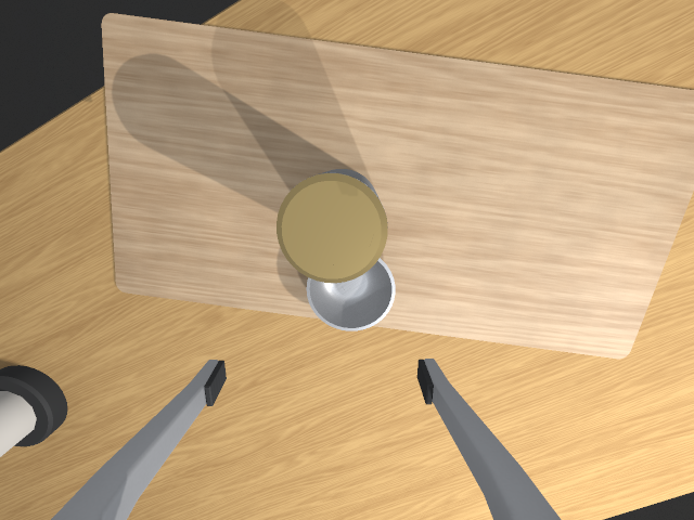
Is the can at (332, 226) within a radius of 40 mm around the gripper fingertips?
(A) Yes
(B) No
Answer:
B
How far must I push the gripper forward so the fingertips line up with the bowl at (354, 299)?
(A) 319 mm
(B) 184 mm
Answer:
B
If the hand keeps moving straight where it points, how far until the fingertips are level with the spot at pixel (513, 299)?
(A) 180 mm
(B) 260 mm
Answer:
A
